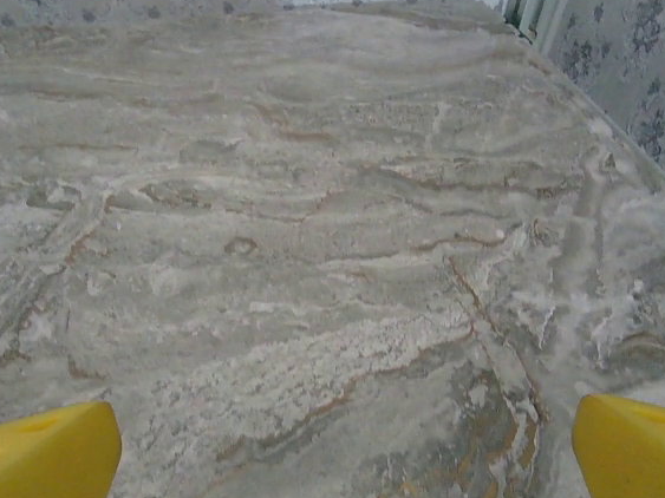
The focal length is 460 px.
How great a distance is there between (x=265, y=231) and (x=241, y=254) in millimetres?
17

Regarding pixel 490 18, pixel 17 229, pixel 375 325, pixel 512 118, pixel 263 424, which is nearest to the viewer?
pixel 263 424

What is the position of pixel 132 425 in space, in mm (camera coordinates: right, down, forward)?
(-69, 61, 161)

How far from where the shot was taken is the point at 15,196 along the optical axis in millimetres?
237

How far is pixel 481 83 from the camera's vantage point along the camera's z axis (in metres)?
0.320

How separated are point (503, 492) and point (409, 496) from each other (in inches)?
1.21

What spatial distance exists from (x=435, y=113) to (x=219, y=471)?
0.236 m

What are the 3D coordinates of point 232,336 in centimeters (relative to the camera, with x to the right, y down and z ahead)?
(-4.0, 3.5, 18.4)

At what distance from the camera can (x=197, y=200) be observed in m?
0.237

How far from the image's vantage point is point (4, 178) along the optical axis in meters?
0.246

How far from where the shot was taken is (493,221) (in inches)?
8.99

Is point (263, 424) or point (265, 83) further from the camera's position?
point (265, 83)

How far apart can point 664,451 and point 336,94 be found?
0.277 m

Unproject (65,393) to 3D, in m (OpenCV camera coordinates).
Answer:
(-0.097, 0.052, 0.168)

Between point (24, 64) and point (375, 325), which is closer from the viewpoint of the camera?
point (375, 325)

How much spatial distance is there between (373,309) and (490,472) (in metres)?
0.074

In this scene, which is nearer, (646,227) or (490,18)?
(646,227)

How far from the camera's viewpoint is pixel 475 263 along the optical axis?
8.27 inches

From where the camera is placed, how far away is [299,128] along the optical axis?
0.280 m

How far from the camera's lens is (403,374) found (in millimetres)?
174

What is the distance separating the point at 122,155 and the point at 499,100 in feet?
0.782

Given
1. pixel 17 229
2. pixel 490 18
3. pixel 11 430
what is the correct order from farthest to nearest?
pixel 490 18 > pixel 17 229 > pixel 11 430

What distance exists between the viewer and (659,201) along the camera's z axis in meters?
0.240
